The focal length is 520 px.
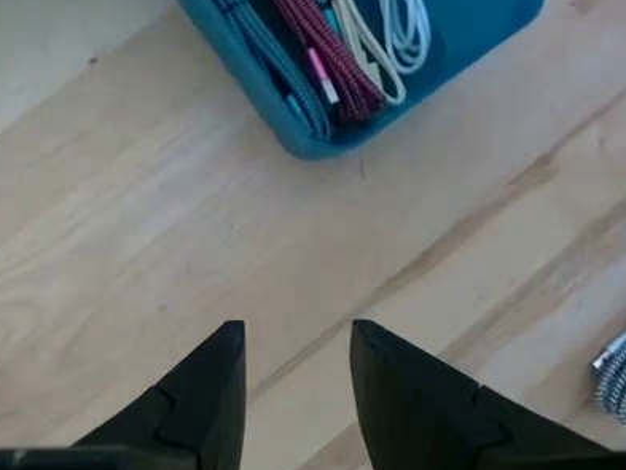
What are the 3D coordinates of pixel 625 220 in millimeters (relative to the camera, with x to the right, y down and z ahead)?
(171, -8, 307)

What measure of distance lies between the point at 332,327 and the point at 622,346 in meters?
0.155

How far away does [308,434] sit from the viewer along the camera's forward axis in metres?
0.270

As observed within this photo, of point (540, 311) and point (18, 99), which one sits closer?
point (18, 99)

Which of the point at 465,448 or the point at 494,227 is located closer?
the point at 465,448

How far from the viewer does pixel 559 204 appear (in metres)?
0.301

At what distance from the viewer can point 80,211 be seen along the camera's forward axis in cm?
25.7

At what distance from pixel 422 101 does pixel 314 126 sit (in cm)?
6.8

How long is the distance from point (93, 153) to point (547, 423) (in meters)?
0.249

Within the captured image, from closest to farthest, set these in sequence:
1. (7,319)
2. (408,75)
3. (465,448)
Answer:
1. (465,448)
2. (7,319)
3. (408,75)

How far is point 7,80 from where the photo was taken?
25.4cm

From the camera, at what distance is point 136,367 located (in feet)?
0.843

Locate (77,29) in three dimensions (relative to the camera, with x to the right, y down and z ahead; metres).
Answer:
(-0.125, -0.109, 0.262)

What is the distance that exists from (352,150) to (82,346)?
6.94 inches

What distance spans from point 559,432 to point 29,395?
25.9 centimetres

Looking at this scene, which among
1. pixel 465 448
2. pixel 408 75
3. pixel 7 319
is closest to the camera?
pixel 465 448

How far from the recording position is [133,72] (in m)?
0.266

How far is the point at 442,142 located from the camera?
0.292 metres

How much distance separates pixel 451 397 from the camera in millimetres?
73

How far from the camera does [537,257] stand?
0.297 m

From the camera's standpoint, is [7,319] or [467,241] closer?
[7,319]

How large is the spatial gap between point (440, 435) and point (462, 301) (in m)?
0.229

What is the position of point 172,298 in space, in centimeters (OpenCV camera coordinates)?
(-7.3, 3.3, 26.2)
